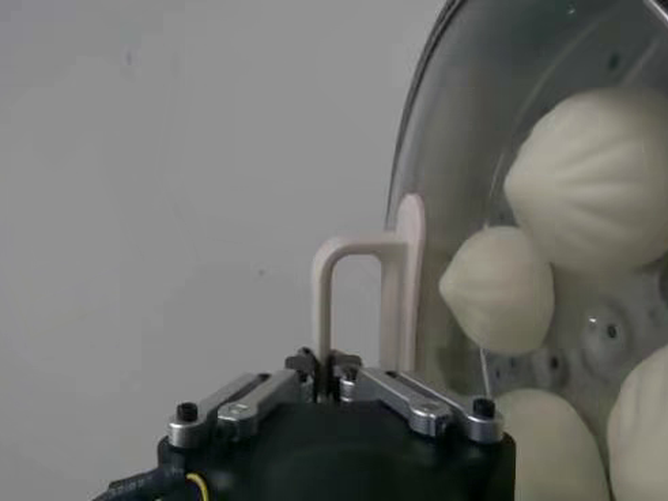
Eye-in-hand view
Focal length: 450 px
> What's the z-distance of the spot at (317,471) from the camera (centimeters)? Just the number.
13.3
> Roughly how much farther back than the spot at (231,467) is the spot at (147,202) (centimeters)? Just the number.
33.3
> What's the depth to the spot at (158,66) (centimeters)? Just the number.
44.5
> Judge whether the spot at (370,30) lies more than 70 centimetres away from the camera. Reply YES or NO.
NO.
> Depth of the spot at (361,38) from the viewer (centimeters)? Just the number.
46.8
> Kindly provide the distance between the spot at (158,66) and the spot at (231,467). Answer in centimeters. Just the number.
42.7
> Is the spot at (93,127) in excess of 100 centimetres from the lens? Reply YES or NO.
NO.
